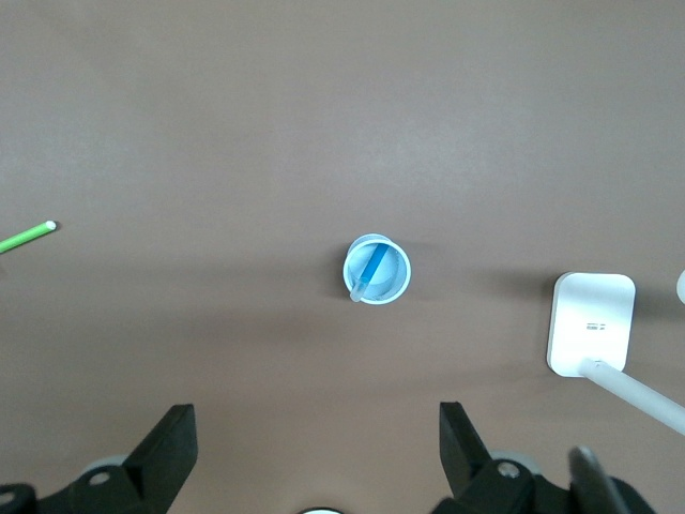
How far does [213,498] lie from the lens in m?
0.715

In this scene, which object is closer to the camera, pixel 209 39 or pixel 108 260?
pixel 209 39

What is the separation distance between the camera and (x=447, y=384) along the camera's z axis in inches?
26.70

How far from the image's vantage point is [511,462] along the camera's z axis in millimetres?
105

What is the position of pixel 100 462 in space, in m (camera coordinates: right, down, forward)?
(-0.424, 0.352, 0.709)

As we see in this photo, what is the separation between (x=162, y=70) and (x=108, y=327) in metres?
0.415

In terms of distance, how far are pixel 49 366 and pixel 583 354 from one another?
34.34 inches

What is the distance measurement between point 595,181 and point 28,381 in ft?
3.197

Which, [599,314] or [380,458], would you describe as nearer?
[599,314]

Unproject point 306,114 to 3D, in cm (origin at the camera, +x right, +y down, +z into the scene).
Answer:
(-5.8, -21.8, 62.3)

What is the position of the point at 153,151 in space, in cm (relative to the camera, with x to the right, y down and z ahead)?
(-29.5, -16.5, 63.4)

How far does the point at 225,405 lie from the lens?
69.0cm

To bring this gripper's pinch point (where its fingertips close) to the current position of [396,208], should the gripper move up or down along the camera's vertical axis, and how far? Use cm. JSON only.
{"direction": "up", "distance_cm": 13.8}

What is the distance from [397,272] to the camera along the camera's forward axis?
0.605 meters

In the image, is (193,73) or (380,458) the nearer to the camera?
(193,73)

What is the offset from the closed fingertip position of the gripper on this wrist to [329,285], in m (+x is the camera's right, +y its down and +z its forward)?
(-0.014, -0.018, 0.495)

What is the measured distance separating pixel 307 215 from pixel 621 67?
514mm

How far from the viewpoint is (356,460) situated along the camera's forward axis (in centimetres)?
70.0

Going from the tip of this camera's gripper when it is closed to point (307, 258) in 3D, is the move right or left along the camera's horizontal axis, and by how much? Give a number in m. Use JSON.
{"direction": "left", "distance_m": 0.048}

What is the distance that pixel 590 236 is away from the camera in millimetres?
640

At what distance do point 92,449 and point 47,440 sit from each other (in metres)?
0.078

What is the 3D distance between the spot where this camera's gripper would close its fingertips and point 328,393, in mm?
546

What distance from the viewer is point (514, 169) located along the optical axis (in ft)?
2.063

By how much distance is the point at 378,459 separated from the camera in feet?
2.294

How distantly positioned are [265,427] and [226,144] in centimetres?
46.7
